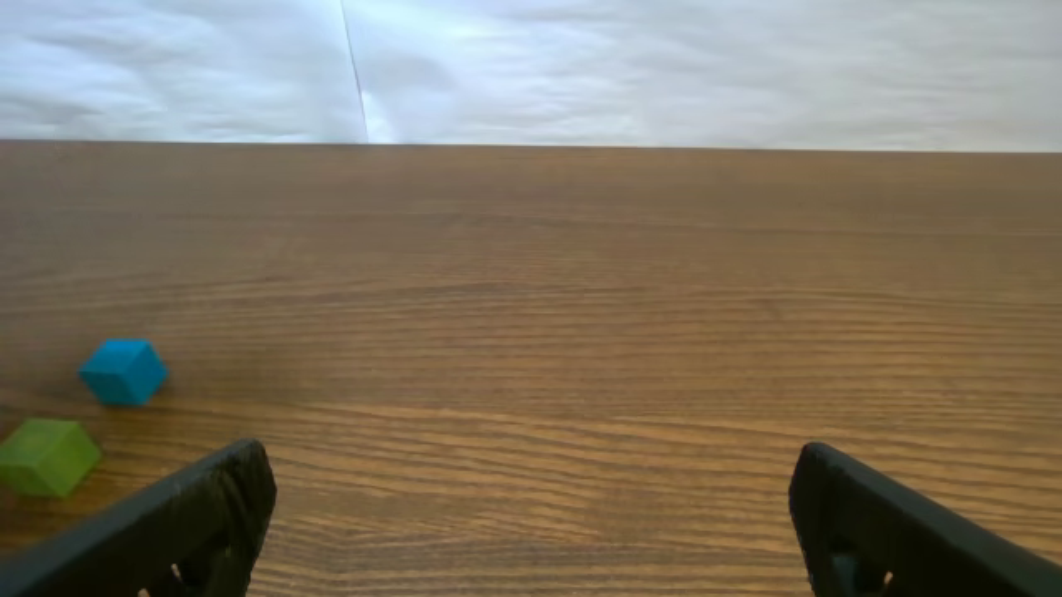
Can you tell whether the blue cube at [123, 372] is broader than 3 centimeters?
Yes.
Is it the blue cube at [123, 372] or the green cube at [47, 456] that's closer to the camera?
The green cube.
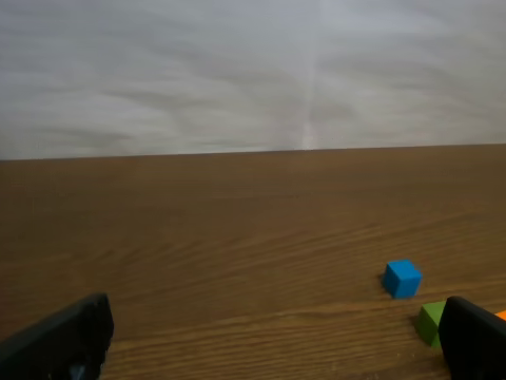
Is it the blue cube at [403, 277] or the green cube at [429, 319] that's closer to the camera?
The green cube.
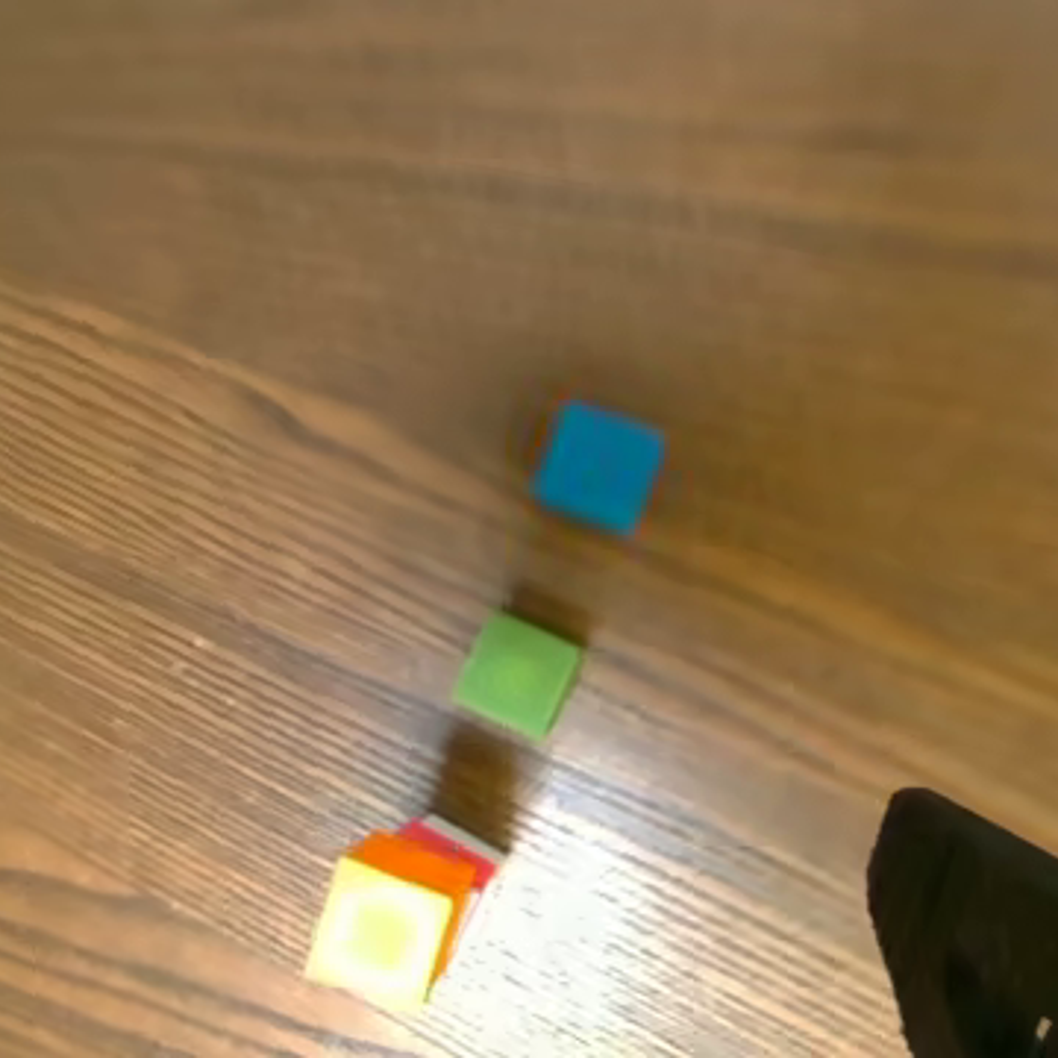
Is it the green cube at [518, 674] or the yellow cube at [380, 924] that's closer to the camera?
The yellow cube.
